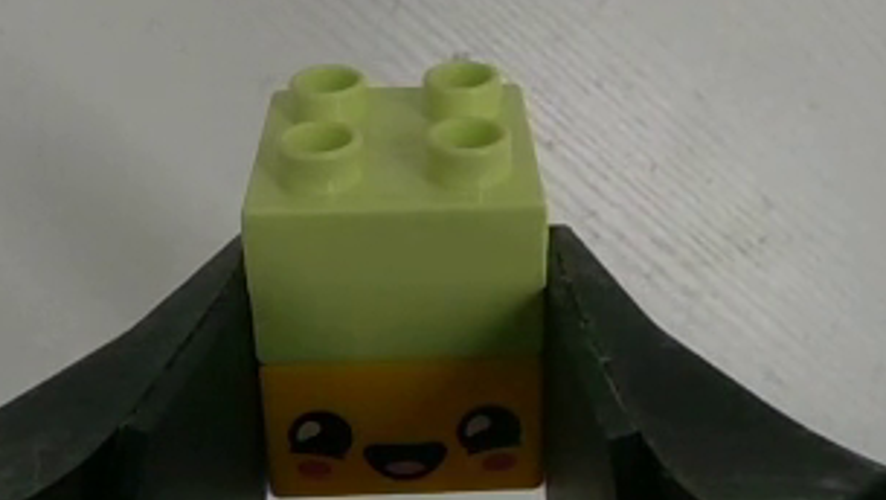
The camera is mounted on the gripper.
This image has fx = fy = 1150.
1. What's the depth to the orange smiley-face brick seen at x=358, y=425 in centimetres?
Approx. 13 cm.
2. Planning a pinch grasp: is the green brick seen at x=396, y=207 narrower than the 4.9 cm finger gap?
Yes.
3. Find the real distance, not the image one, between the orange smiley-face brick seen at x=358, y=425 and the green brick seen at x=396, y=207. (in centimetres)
Approx. 3 cm.
